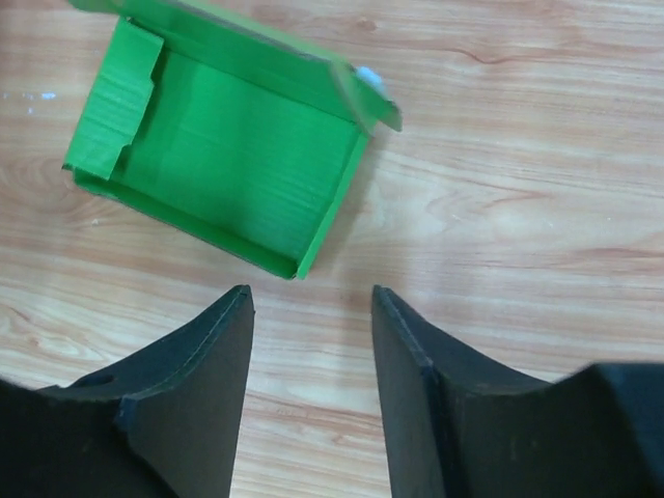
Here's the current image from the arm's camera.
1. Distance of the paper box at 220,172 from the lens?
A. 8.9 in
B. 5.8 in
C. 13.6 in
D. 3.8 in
A. 8.9 in
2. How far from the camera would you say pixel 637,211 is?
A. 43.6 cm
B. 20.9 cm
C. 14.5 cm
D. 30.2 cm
B. 20.9 cm
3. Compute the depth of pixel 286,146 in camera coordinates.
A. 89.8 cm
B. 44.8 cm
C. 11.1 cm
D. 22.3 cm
D. 22.3 cm
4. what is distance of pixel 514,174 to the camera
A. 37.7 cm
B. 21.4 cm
B. 21.4 cm
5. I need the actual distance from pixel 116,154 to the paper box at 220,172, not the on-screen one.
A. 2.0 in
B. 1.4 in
A. 2.0 in
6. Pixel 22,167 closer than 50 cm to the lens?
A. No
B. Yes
B. Yes
